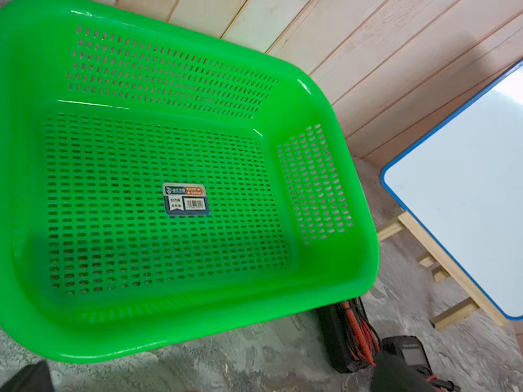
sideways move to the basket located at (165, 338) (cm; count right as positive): -3.0
